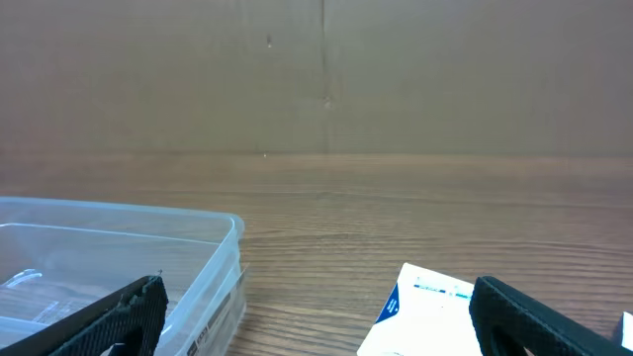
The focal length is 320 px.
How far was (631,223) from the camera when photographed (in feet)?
1.259

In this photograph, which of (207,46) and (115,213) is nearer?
(115,213)

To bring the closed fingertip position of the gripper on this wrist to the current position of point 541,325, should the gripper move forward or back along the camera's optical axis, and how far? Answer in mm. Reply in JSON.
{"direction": "back", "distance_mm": 30}

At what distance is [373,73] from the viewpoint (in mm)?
569

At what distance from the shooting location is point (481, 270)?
13.37 inches

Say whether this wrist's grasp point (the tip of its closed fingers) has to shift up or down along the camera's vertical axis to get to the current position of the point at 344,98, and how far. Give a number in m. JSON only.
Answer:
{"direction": "up", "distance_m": 0.180}

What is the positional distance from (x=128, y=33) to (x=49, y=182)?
33.1 cm

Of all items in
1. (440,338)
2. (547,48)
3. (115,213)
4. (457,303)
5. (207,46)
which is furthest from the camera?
(207,46)

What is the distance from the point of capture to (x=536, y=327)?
6.6 cm

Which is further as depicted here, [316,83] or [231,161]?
[231,161]

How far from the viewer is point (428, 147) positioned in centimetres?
61.0

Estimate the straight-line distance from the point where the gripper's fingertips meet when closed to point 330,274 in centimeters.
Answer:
26.9

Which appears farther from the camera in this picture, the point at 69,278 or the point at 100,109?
the point at 100,109

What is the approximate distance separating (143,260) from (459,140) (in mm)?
542

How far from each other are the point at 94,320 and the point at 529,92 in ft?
2.132

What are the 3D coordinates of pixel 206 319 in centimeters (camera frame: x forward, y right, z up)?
(22.4, -7.5, -10.0)

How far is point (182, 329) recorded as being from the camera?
198mm

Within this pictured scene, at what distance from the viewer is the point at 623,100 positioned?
51.9 cm

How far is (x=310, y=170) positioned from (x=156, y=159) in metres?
0.347

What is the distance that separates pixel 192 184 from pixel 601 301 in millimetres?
568

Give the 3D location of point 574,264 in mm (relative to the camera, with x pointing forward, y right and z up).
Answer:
(335, 275, -93)

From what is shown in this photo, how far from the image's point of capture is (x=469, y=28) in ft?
1.681

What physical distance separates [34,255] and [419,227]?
47.4cm

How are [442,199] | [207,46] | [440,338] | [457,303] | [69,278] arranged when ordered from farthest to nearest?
[207,46]
[442,199]
[69,278]
[457,303]
[440,338]

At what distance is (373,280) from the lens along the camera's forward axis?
1.118 feet

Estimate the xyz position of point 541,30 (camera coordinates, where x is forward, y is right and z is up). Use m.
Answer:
(0.496, 0.356, 0.229)

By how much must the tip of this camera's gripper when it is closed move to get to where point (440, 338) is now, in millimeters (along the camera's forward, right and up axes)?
(139, 93, -84)
